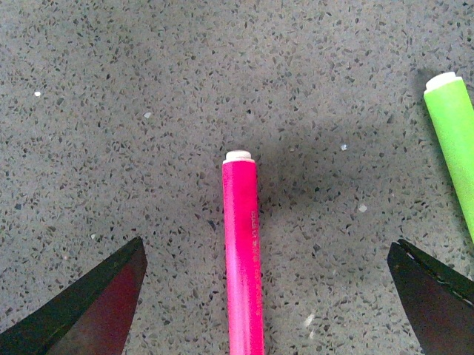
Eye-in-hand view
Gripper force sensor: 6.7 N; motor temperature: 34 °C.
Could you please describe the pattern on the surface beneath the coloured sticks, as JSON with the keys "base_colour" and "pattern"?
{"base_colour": "grey", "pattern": "speckled"}
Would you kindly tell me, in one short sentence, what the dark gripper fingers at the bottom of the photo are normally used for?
They are normally used for grasping and holding objects.
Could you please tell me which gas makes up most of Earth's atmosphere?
Nitrogen
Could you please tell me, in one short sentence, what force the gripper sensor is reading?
The gripper force sensor is reading 6.7 N.
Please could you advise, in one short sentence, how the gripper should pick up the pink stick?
Please close the fingers gently on both sides of its body, so that it doesn't roll away or get crushed.
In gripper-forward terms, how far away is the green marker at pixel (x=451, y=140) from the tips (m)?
About 0.039 m, forward only.
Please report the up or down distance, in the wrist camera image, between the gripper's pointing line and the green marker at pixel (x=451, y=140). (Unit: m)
That's 0.023 m up, gripper frame.
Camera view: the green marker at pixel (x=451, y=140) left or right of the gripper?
From what I can see, right.
